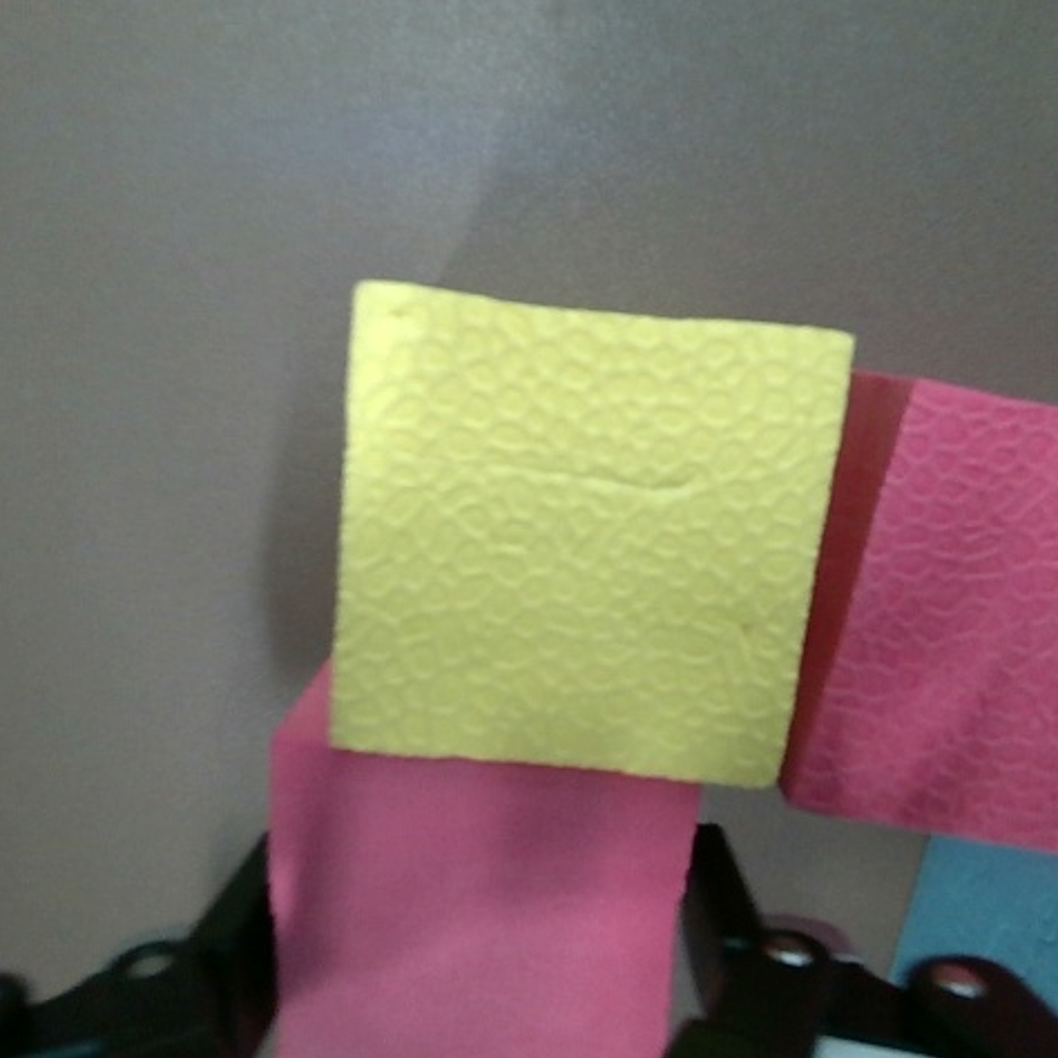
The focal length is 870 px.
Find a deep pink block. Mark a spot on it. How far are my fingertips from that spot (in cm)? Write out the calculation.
Where the fingertips would meet: at (495, 853), depth ≈ 16.4 cm
Deep pink block: at (481, 916), depth ≈ 12.3 cm
Forward = object depth − fingertip depth = 12.3 − 16.4 = -4.1 cm
Right of the fingertips ≈ 0.1 cm
Down from the fingertips ≈ -0.6 cm
Distance = √(forward² + right² + down²) = √((-4.1)² + 0.1² + (-0.6)²) = 4.1 cm
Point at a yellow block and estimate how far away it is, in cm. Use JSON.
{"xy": [581, 581], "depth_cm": 10.5}
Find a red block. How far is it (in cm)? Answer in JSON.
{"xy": [1014, 648], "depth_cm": 11.1}
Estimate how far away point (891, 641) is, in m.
0.111
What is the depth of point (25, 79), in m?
0.153
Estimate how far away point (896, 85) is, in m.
0.154
